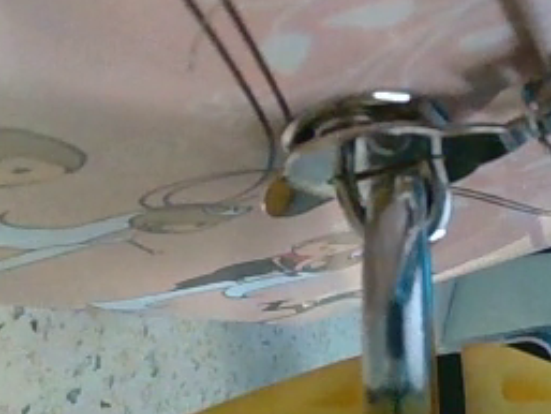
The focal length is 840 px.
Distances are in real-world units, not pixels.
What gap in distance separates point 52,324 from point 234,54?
5.21 inches

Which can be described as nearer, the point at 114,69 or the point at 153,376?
the point at 114,69

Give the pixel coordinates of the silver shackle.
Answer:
(397, 267)

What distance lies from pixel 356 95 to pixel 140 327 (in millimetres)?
152

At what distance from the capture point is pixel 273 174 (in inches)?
4.01

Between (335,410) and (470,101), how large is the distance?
3.3 cm

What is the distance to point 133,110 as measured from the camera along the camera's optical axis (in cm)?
8.0

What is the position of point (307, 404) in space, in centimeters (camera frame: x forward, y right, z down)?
(7.9, 0.3, 1.7)

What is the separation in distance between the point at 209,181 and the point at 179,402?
0.482 feet

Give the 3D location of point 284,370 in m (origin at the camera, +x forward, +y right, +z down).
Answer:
(0.299, 0.004, 0.055)

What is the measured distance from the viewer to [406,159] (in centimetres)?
8.1

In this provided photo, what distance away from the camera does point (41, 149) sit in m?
0.087

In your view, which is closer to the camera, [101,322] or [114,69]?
[114,69]

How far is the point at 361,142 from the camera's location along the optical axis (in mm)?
82

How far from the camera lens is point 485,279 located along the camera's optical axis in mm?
537

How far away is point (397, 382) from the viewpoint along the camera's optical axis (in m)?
0.068

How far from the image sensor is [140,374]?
222 millimetres
